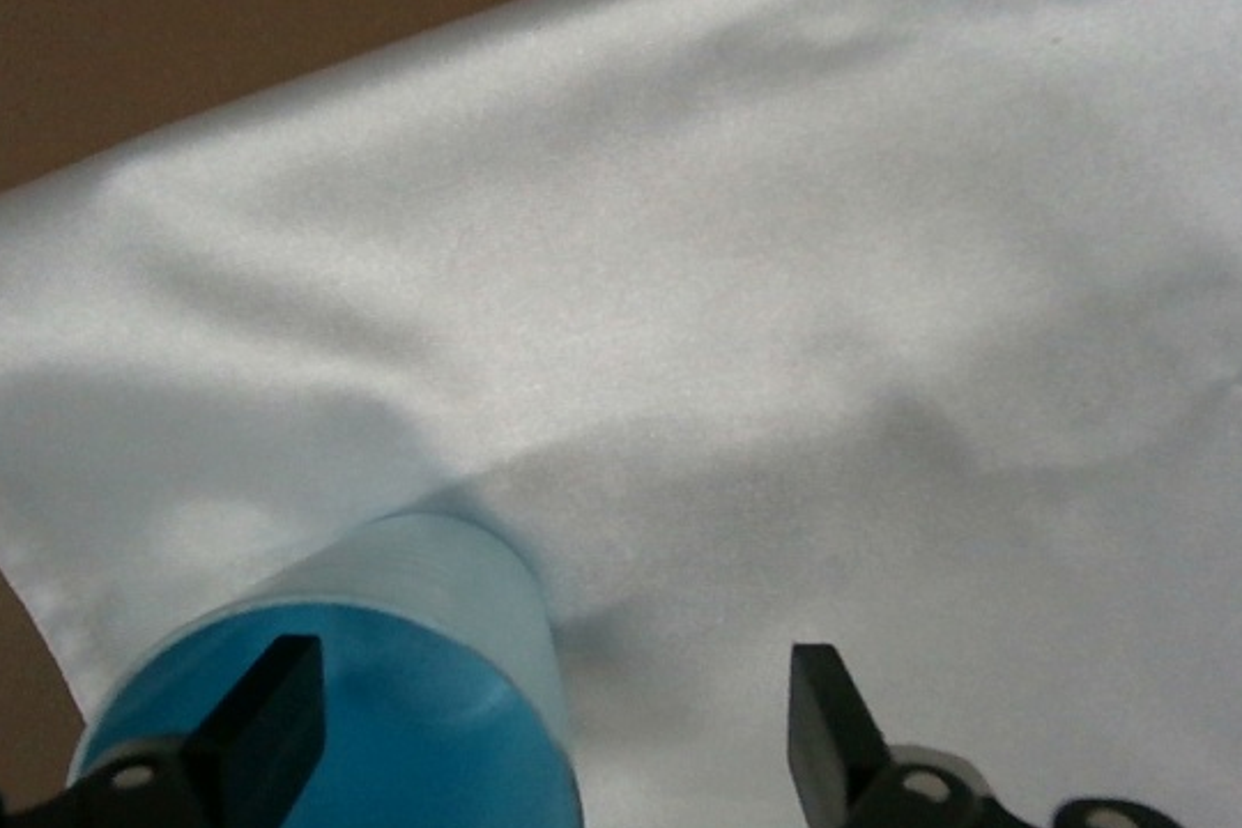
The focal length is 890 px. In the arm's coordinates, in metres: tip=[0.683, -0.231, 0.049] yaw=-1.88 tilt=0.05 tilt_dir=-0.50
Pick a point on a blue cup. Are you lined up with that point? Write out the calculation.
Blue cup: at (401, 762)
Spot straight below the gripper: (556, 691)
Gap right in the image ≈ -0.038 m
Gap up in the image ≈ -0.032 m
Image right, in the arm's axes = (cos(yaw), sin(yaw)) = (cos(-1.88), sin(-1.88)) = (-0.304, -0.953)
Image up, in the arm's axes = (-sin(yaw), cos(yaw)) = (0.953, -0.304)
Move = gap right · image right + gap up · image up = -0.038 · (-0.304, -0.953) + (-0.032) · (0.953, -0.304) = (-0.019, 0.046) m
Target = tip + move = (0.683, -0.231) + (-0.019, 0.046) = (0.664, -0.185) m
Length of the move = √((-0.019)² + 0.046²) = 0.050 m
Lined up (within 0.02 m)? 0.050 ≥ 0.02, so no
